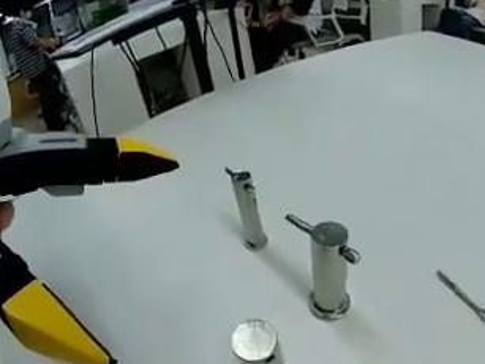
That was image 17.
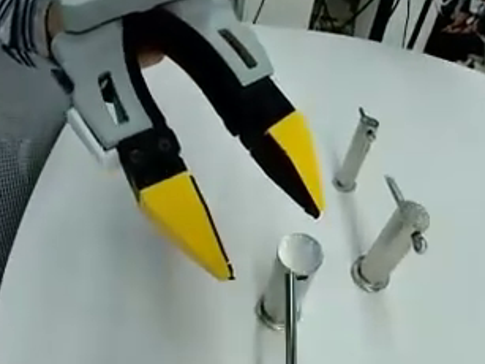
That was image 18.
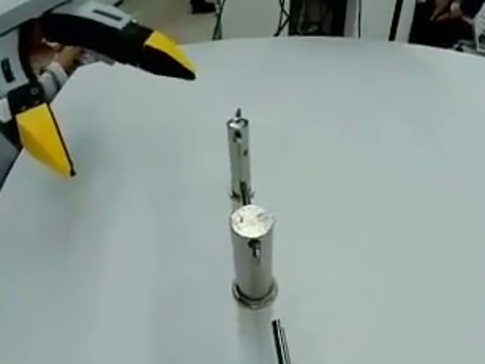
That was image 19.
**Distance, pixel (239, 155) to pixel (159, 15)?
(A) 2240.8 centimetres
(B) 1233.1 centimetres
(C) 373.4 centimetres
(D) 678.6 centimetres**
C

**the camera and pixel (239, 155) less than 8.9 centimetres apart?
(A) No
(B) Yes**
A

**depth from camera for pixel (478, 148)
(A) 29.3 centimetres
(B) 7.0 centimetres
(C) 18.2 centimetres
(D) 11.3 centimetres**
A

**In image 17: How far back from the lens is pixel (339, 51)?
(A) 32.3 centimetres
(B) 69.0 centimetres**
B

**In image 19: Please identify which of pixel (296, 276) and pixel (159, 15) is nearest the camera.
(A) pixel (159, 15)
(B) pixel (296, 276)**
B

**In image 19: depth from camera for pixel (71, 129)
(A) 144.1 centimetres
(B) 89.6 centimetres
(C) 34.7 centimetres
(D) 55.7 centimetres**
C

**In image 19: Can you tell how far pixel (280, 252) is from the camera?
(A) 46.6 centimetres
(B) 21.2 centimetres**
B

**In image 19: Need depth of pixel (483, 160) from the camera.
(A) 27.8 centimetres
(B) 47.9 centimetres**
A

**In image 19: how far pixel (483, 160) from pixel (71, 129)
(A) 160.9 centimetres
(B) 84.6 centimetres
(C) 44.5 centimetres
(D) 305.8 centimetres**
C

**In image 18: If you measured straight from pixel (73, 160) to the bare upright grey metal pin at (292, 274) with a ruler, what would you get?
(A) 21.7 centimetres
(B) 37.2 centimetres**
A

